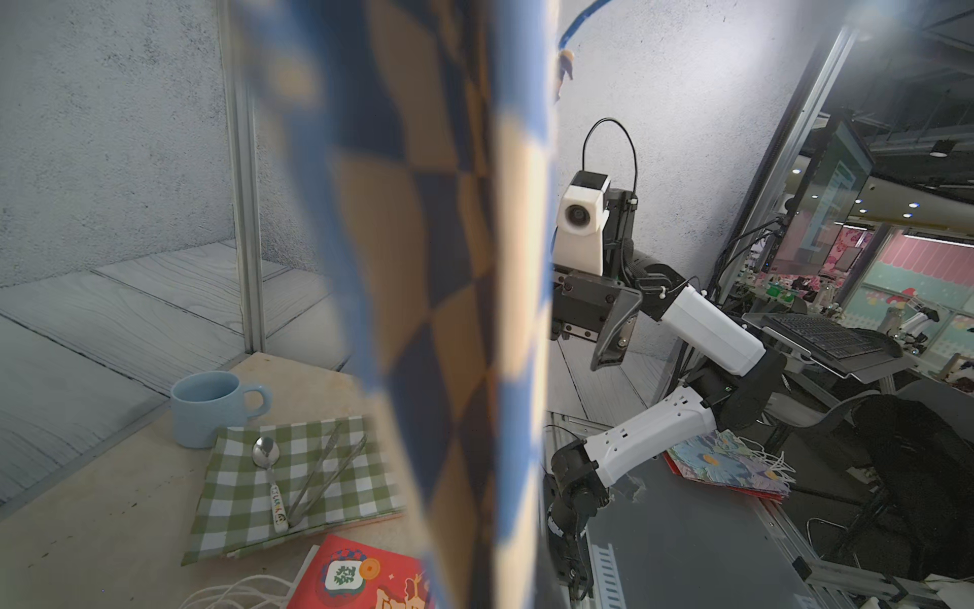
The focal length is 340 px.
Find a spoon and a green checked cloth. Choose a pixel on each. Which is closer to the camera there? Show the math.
Spoon: at (265, 451), depth: about 55.3 cm
Green checked cloth: at (231, 525), depth: about 45.7 cm
Comparison: 45.7 < 55.3
Closer: green checked cloth
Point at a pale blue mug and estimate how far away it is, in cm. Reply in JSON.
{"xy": [208, 394], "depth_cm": 58.1}
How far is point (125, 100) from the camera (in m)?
0.480
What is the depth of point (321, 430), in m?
0.621
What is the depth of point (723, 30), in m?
0.578
